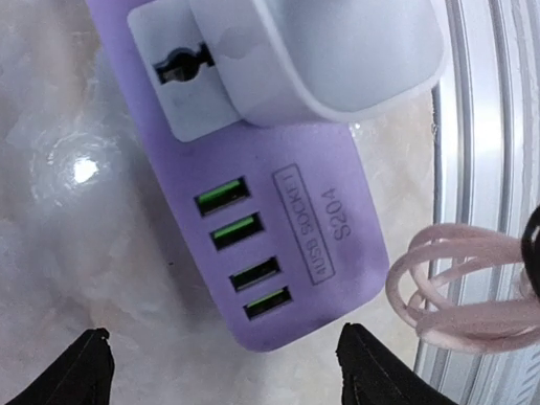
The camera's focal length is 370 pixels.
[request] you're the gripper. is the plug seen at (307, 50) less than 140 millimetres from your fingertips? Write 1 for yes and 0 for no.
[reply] 1
